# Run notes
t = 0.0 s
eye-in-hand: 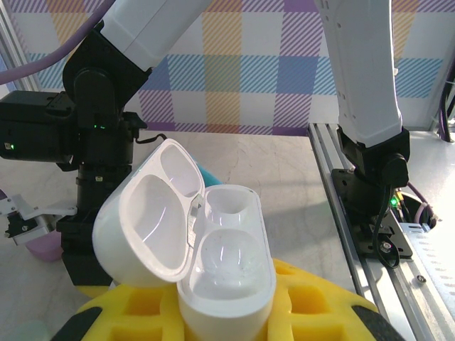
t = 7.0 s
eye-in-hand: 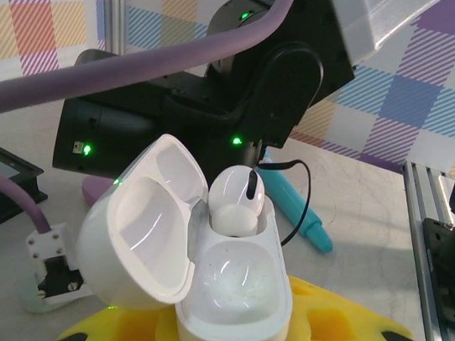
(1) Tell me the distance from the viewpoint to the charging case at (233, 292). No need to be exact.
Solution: 6 centimeters
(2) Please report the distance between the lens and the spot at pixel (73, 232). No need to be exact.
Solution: 38 centimeters
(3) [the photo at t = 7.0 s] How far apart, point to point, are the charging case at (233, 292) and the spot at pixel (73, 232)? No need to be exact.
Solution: 37 centimeters
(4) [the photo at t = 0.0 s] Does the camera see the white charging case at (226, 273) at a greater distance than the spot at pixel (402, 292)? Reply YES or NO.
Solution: NO
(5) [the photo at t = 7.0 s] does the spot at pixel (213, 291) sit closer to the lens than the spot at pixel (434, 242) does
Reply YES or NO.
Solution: YES
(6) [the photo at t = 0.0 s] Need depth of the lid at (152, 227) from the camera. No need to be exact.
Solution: 6 centimeters
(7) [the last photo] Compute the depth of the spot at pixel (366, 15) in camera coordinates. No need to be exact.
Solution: 17 centimeters
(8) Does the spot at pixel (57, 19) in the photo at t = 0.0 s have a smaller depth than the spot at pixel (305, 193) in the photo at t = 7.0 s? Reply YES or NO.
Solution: NO
